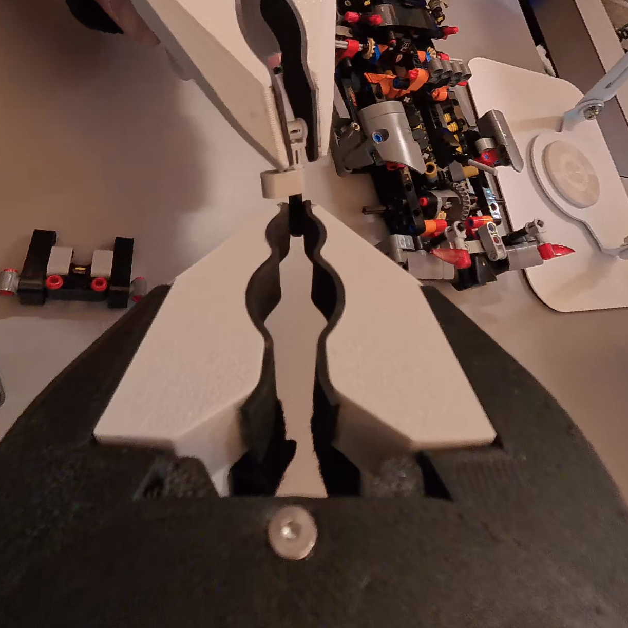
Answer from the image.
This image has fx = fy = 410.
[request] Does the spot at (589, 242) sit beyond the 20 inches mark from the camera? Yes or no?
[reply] no
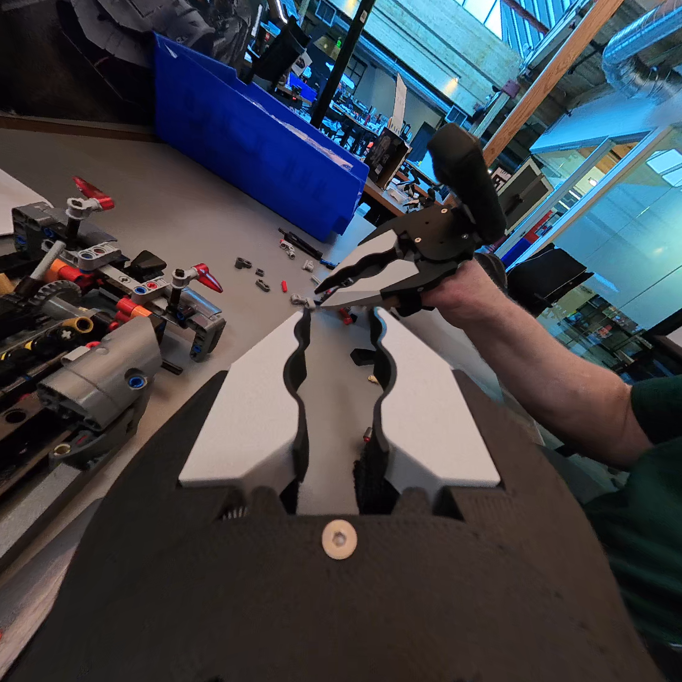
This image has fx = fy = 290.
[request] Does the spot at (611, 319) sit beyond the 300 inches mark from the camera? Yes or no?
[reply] no
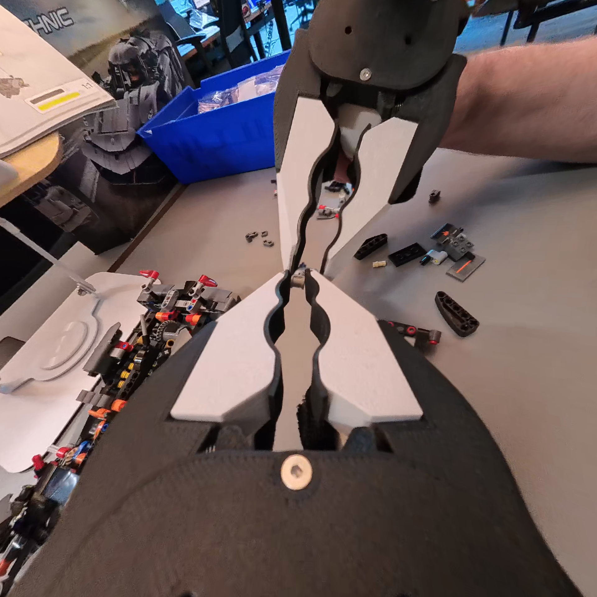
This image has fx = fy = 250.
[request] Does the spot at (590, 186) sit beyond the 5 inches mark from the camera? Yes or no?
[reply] yes
